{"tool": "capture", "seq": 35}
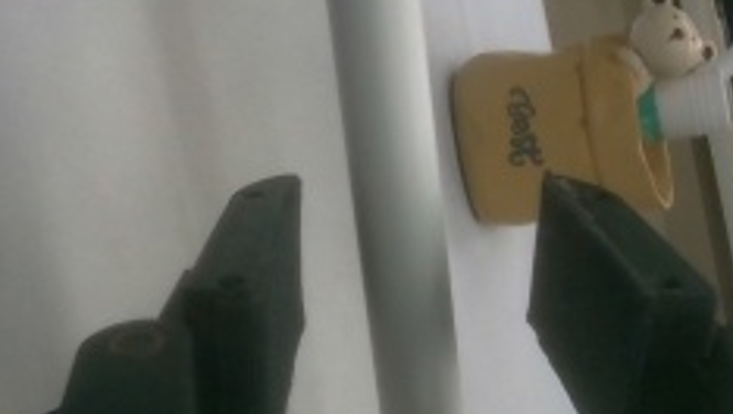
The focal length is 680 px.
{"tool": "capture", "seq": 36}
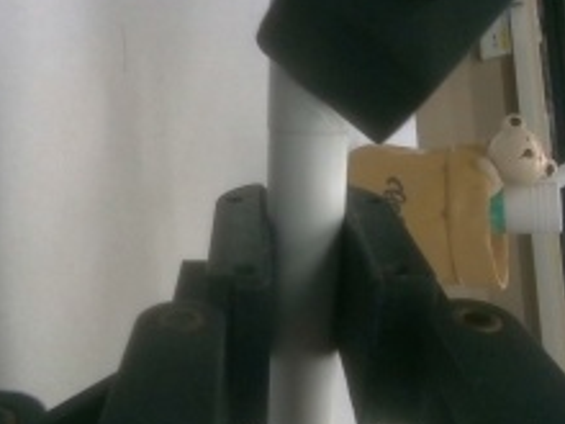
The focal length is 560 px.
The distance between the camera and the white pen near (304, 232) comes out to 8.6 cm.
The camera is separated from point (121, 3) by 16.2 cm.
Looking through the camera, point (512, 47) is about 156.2 cm away.
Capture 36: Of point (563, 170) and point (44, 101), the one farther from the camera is point (563, 170).
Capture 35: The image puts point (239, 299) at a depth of 6.9 cm.
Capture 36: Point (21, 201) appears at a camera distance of 12.6 cm.
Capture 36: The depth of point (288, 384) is 9.0 cm.
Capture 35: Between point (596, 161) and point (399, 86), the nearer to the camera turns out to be point (399, 86).
